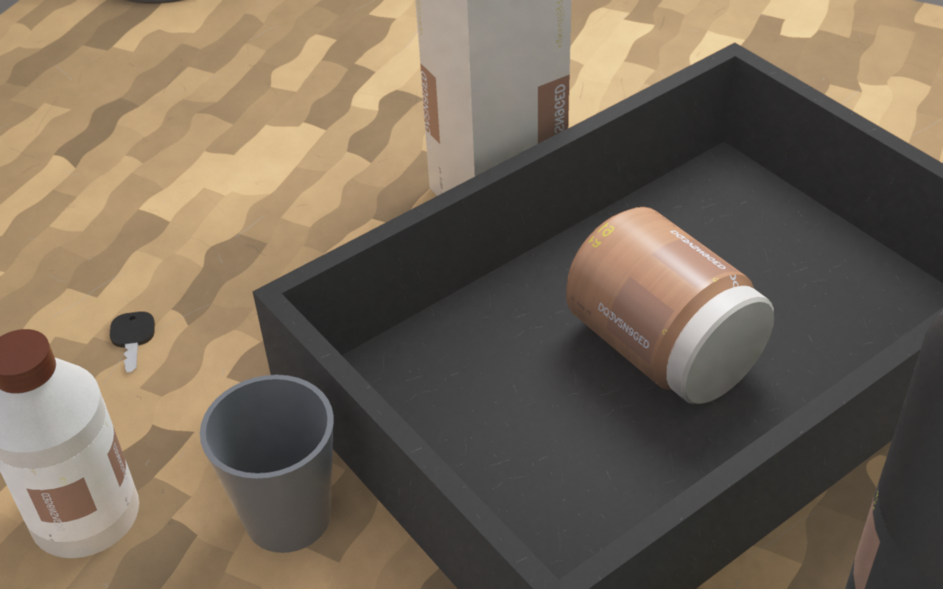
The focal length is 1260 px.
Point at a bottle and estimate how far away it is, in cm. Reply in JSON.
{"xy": [60, 450], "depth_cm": 61.3}
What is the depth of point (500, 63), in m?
0.753
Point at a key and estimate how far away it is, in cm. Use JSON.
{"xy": [132, 335], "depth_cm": 78.2}
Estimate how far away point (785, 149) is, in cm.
85.0
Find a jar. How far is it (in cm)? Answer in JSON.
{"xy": [669, 305], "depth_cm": 68.5}
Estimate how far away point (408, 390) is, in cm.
74.2
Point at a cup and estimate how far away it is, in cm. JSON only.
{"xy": [269, 442], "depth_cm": 67.7}
